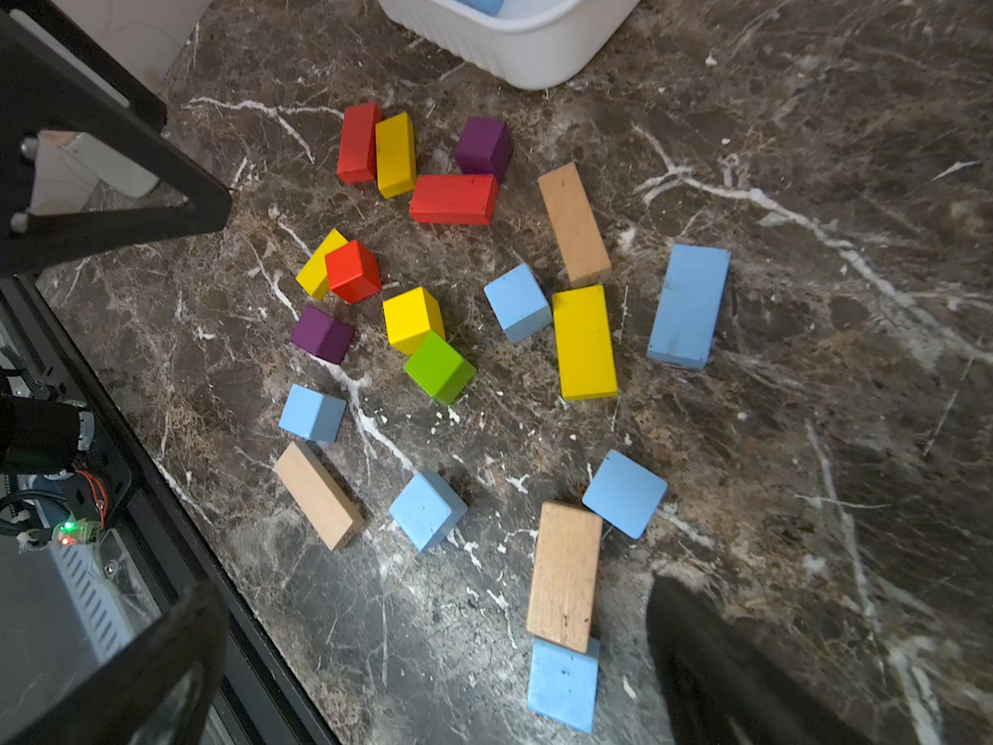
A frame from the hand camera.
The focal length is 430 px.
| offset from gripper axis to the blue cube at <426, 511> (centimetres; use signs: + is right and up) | [-0.6, -9.6] |
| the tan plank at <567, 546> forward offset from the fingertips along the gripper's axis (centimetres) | 9.2 |
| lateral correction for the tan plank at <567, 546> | right |
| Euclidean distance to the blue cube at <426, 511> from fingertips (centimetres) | 15.5 |
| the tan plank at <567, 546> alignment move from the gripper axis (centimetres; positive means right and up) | [6.5, -8.7] |
